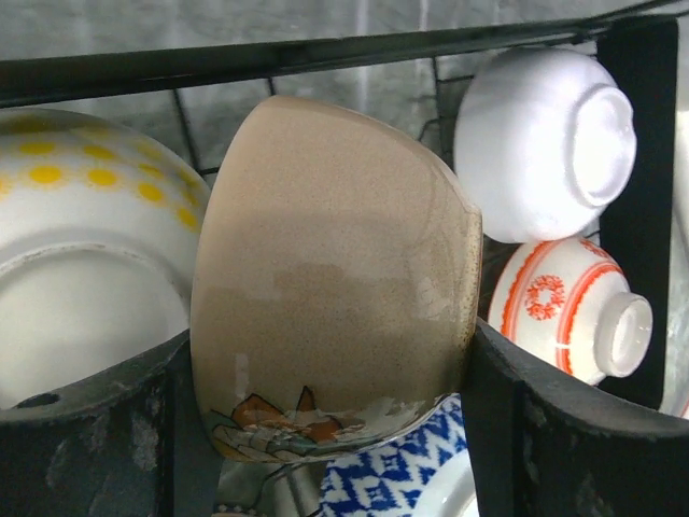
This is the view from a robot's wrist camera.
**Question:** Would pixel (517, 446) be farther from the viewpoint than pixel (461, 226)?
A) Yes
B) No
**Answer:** B

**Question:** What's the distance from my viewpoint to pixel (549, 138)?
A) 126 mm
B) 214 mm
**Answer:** B

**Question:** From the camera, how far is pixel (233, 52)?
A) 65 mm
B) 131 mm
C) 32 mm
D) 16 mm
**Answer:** B

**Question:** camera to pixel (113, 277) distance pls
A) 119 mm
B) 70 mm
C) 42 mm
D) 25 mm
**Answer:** A

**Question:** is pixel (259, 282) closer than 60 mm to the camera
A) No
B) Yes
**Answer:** A

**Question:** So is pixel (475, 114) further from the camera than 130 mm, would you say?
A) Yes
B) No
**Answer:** A

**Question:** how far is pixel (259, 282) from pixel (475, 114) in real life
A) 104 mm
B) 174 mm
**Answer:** B

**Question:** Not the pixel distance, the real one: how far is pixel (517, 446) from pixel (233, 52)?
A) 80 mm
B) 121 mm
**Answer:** B

